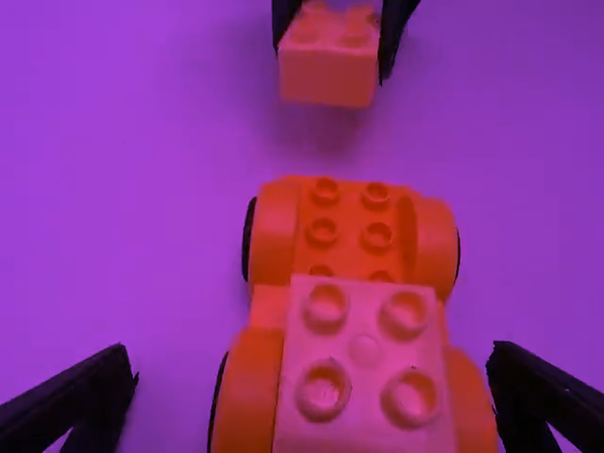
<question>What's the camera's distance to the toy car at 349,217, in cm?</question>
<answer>Depth: 11.6 cm.</answer>
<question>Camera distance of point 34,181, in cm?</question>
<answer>Its depth is about 14.2 cm.</answer>
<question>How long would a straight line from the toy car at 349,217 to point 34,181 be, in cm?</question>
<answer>~12.4 cm</answer>
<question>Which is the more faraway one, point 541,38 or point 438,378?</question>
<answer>point 541,38</answer>
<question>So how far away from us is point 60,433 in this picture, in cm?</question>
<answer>Roughly 6.9 cm from the viewpoint.</answer>
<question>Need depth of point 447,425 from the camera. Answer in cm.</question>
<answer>Depth: 6.6 cm.</answer>
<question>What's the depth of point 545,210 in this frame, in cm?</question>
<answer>The depth is 15.2 cm.</answer>
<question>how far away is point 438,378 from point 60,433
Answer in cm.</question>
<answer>Close to 7.2 cm.</answer>
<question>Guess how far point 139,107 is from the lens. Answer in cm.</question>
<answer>Close to 17.3 cm.</answer>
